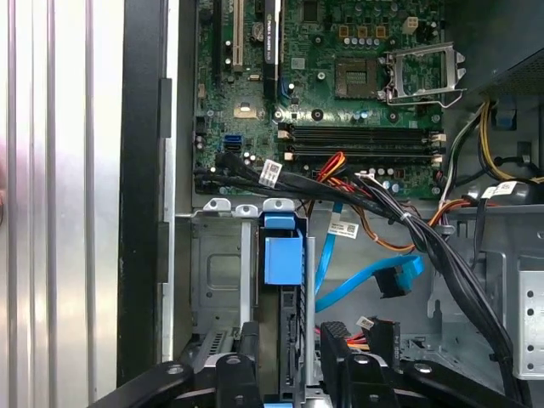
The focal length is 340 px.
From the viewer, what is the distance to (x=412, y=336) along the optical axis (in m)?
0.344

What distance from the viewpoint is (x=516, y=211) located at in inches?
8.91

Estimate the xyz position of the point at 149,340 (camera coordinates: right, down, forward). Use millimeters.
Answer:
(-61, 67, 169)

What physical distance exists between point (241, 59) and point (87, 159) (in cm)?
18.7

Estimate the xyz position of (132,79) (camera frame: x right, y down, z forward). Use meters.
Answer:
(-0.070, -0.065, 0.171)

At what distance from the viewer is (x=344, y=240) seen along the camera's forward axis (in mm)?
345

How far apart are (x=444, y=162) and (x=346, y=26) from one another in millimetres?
165

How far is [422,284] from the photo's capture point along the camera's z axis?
345 mm

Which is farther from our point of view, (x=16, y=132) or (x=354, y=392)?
(x=16, y=132)

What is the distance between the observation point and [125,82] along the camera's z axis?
0.171 metres

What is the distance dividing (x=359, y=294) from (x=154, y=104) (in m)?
0.269

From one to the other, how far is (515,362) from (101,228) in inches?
13.93

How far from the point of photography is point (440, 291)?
28.5cm

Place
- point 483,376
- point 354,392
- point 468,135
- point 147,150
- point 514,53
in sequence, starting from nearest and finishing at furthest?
point 354,392, point 147,150, point 514,53, point 483,376, point 468,135

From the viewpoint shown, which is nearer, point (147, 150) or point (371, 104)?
point (147, 150)

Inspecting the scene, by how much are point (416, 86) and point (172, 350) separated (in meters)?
0.318

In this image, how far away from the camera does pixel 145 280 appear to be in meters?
0.170

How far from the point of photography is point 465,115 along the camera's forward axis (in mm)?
340

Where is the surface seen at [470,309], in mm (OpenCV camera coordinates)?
(132, 67, 220)

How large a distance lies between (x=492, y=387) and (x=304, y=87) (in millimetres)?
302

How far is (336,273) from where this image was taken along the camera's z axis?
1.130ft

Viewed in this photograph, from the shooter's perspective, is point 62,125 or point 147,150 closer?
point 147,150

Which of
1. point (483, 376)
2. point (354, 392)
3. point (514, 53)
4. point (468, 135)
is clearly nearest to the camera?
point (354, 392)
